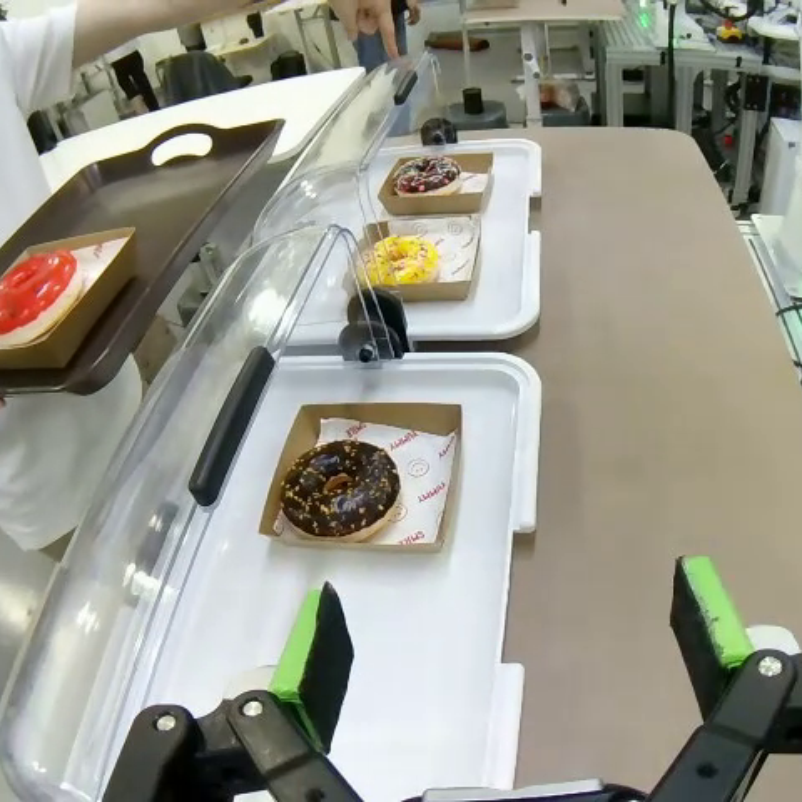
The image puts the white tray at column 430, row 719 at a depth of 13.9 inches.
Side to side, the width of the chocolate donut at column 341, row 488 is about 3.5 inches.
From where the picture was taken, the chocolate donut at column 341, row 488 is about 17.8 inches away.
